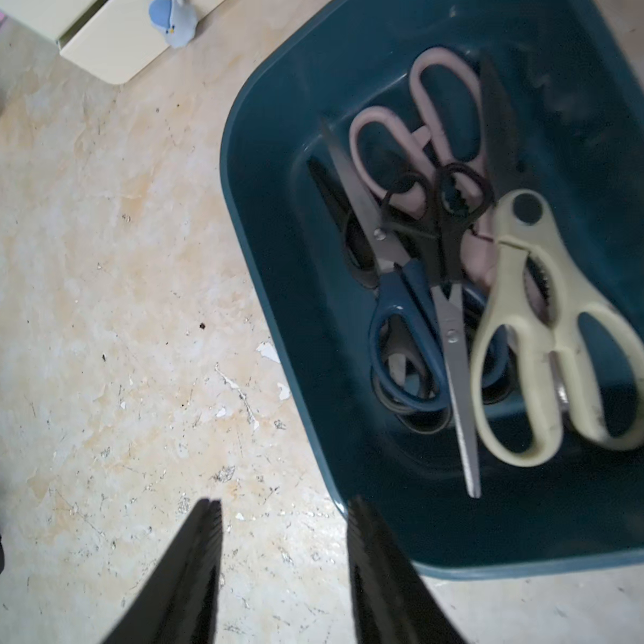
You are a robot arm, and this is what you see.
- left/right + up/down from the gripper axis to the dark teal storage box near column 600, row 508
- 5.3 inches right, 1.8 inches down
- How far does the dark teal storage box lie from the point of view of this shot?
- approx. 5.9 inches
